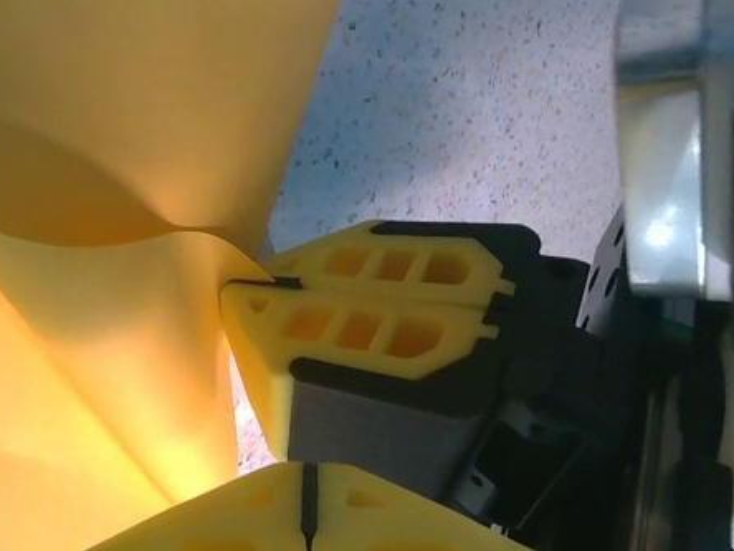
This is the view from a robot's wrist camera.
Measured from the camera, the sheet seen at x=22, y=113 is 98 mm away.
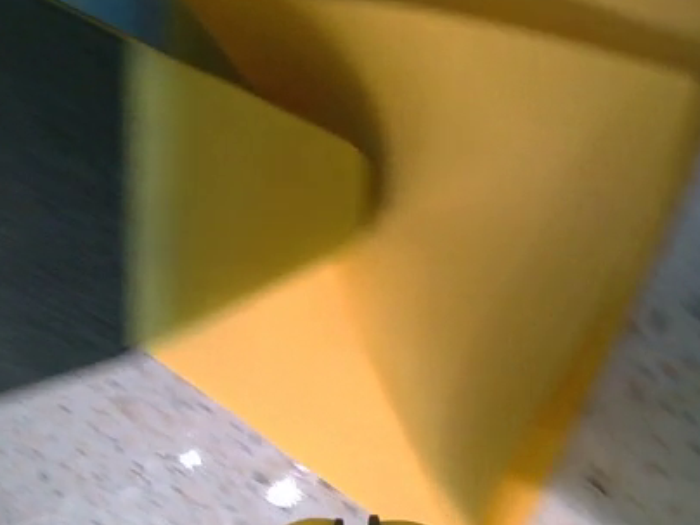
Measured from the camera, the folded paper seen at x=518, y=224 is 92 mm away.
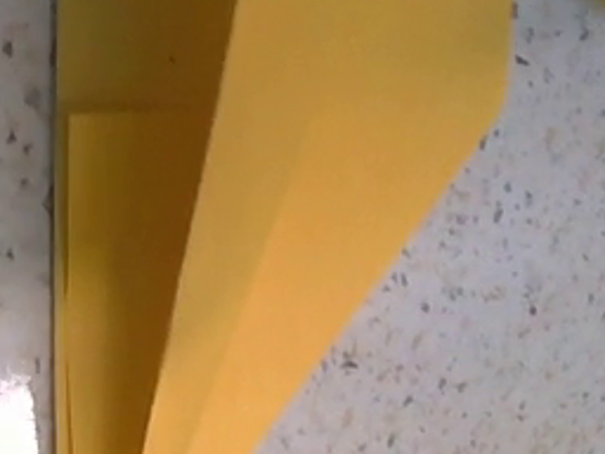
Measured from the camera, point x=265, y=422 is 159 mm away.
